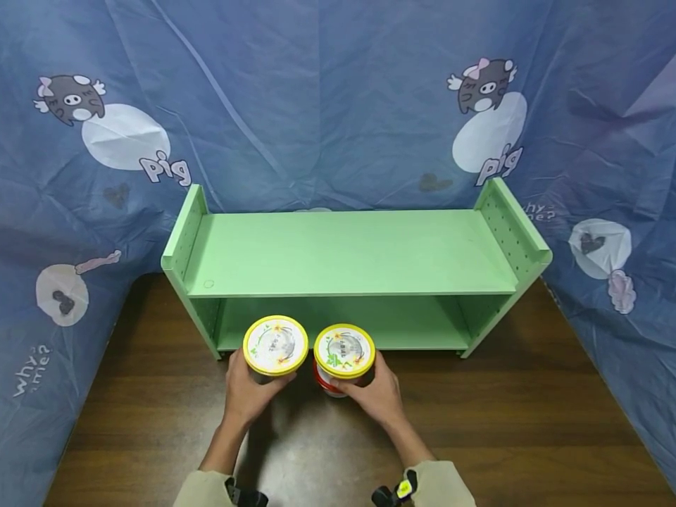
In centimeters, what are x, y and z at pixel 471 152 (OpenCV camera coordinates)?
(21.1, -17.9, 59.3)

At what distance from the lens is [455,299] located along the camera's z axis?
2.558 feet

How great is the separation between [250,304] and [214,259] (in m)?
0.222

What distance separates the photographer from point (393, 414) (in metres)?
0.527

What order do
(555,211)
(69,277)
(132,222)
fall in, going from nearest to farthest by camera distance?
(69,277)
(132,222)
(555,211)

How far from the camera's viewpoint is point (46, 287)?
0.536m

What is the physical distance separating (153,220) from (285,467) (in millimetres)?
586

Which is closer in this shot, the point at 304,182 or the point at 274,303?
the point at 304,182

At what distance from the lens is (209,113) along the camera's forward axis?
518 mm

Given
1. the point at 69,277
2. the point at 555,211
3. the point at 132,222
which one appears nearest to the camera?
the point at 69,277

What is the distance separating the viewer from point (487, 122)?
550 mm

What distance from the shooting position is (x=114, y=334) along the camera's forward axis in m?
0.730

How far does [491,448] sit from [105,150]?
867 millimetres

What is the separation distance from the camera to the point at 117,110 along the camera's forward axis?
1.731ft

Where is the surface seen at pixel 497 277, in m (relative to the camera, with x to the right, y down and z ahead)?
(0.234, 0.039, 0.558)

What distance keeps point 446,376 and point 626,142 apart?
52.7 cm

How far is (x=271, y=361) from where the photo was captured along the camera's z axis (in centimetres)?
50.4

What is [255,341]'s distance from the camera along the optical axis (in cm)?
51.8

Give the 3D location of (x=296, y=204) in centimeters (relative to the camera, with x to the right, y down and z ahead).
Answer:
(-7.9, -10.1, 65.8)

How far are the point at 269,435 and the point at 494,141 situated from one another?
2.206ft

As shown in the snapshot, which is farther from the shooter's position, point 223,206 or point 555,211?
point 555,211

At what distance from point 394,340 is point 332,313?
13.6cm
